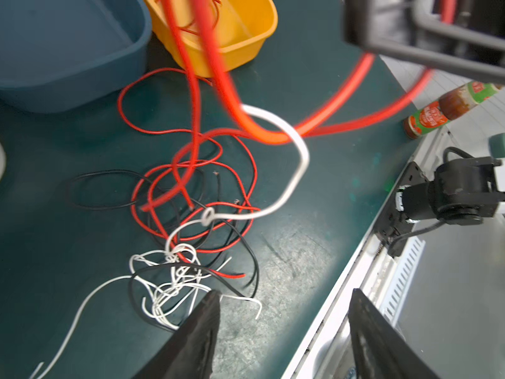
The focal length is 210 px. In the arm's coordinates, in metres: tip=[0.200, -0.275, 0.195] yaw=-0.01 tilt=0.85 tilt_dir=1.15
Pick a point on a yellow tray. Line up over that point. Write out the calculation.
Yellow tray: at (248, 20)
Where the gripper would land: (216, 271)
Error right in the image ~ 0.015 m
Error up in the image ~ 0.361 m
Image right, in the arm's axes = (cos(yaw), sin(yaw)) = (cos(-0.01), sin(-0.01)) = (1.000, -0.010)
Image up, in the arm's axes = (-sin(yaw), cos(yaw)) = (0.010, 1.000)
Move = error right * image right + error up * image up = 0.015 * (1.000, -0.010) + 0.361 * (0.010, 1.000) = (0.019, 0.361) m
Goal = tip + move = (0.200, -0.275) + (0.019, 0.361) = (0.219, 0.086) m
Length of the move = sqrt(0.019**2 + 0.361**2) = 0.361 m
Lined up already (within 0.02 m)? 0.361 >= 0.02, so no
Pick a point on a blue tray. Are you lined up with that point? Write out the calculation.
Blue tray: at (65, 51)
Where the gripper would land: (216, 271)
Error right in the image ~ -0.187 m
Error up in the image ~ 0.224 m
Image right, in the arm's axes = (cos(yaw), sin(yaw)) = (cos(-0.01), sin(-0.01)) = (1.000, -0.010)
Image up, in the arm's axes = (-sin(yaw), cos(yaw)) = (0.010, 1.000)
Move = error right * image right + error up * image up = -0.187 * (1.000, -0.010) + 0.224 * (0.010, 1.000) = (-0.185, 0.226) m
Goal = tip + move = (0.200, -0.275) + (-0.185, 0.226) = (0.015, -0.049) m
Length of the move = sqrt((-0.185)**2 + 0.226**2) = 0.292 m
Lined up (within 0.02 m)? 0.292 >= 0.02, so no
